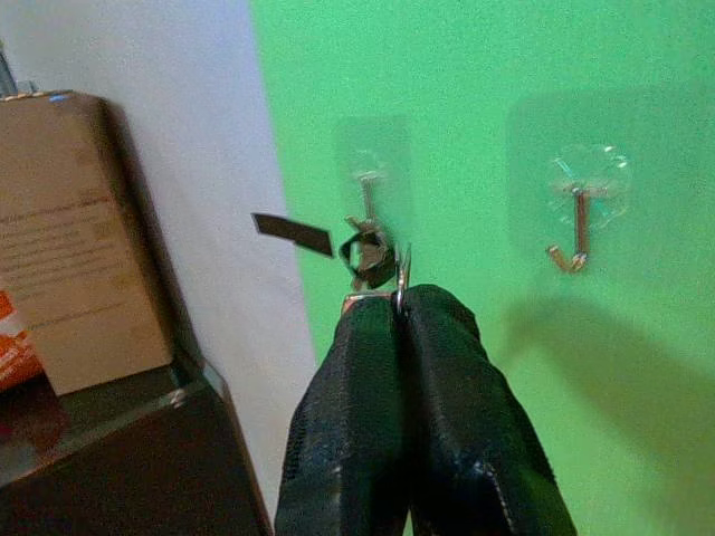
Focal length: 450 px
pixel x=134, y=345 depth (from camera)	0.647m
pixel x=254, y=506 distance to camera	0.718m
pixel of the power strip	no power strip visible
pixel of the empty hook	x=580, y=230
